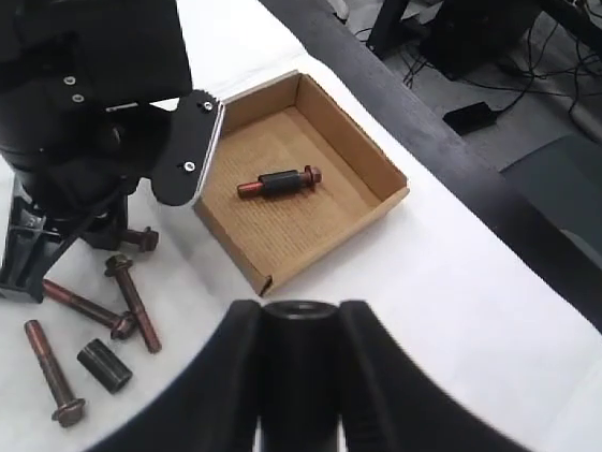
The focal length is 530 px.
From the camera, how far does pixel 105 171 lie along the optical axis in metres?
0.29

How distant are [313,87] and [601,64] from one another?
1845mm

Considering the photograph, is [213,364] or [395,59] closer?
[213,364]

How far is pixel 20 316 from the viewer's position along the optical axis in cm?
36.4

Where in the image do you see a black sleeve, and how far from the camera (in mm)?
(104, 365), 350 mm

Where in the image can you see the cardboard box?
[352,142]

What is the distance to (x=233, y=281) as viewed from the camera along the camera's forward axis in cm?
41.1

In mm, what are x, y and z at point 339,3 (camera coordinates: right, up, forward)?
(122, 701, 1624)

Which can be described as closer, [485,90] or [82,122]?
[82,122]

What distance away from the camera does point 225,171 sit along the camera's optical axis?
0.45m

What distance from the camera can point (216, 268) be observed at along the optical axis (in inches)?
16.27

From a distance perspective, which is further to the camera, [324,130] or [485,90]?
[485,90]

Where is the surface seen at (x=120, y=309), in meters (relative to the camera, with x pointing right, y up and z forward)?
(-0.128, -0.059, 0.381)

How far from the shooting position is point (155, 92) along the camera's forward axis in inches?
9.26

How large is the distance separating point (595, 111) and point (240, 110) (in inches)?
66.74

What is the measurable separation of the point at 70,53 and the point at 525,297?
1.348ft

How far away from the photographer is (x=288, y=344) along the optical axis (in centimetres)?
10.9

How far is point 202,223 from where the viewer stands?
428 millimetres

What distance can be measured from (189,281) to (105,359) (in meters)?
0.08
